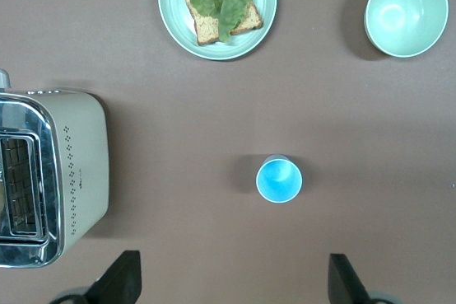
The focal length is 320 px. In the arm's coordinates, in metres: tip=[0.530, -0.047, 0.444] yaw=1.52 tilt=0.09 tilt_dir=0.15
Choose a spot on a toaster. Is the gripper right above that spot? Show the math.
Toaster: pixel (48, 142)
Where the gripper would land: (245, 142)
Offset right in the picture ≈ -0.261 m
Offset up in the picture ≈ 0.033 m
Picture right, in the arm's axes = (cos(yaw), sin(yaw)) = (cos(1.52), sin(1.52)) = (0.051, 0.999)
Picture up, in the arm's axes = (-sin(yaw), cos(yaw)) = (-0.999, 0.051)
Move = offset right * picture right + offset up * picture up = -0.261 * (0.051, 0.999) + 0.033 * (-0.999, 0.051) = (-0.046, -0.259) m
New position = tip + move = (0.530, -0.047) + (-0.046, -0.259) = (0.484, -0.306) m
Length of the move = sqrt((-0.046)^2 + (-0.259)^2) = 0.263 m
Lined up (within 0.02 m)? 0.263 >= 0.02, so no
